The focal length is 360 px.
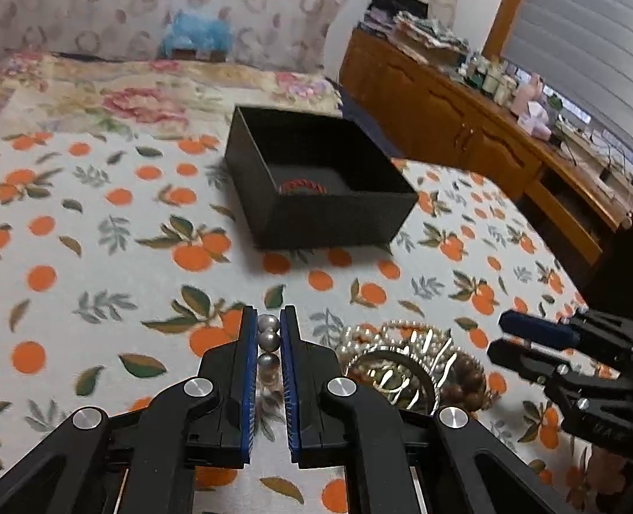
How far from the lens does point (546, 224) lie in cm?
125.0

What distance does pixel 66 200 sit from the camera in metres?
0.23

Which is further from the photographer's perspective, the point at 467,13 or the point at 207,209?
the point at 467,13

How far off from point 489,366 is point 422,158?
5.302 ft

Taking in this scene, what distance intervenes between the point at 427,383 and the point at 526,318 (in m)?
0.09

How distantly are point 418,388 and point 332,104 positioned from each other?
4.363 ft

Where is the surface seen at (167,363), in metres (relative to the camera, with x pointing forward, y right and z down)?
(0.181, -0.081, 0.060)

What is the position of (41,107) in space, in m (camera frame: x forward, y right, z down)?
(0.745, -0.780, -0.421)

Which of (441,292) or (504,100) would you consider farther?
(504,100)

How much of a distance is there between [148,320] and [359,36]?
7.679 ft

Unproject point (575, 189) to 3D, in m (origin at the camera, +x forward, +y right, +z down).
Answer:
(1.061, 0.968, -0.220)

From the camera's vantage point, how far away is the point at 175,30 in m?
1.59

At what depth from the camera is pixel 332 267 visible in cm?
27.7

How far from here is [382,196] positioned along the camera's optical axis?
10.43 inches

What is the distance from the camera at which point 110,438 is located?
2.43 inches

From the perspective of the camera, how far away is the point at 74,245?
0.20 metres

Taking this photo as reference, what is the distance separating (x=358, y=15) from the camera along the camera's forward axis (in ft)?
6.42

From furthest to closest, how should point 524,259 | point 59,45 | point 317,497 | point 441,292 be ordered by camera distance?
point 59,45, point 524,259, point 441,292, point 317,497

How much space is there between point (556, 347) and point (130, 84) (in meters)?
1.28

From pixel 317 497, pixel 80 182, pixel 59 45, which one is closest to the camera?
pixel 317 497

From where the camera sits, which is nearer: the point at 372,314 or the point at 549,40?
the point at 372,314

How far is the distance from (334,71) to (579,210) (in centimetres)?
176.6

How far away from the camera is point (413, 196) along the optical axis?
0.28m
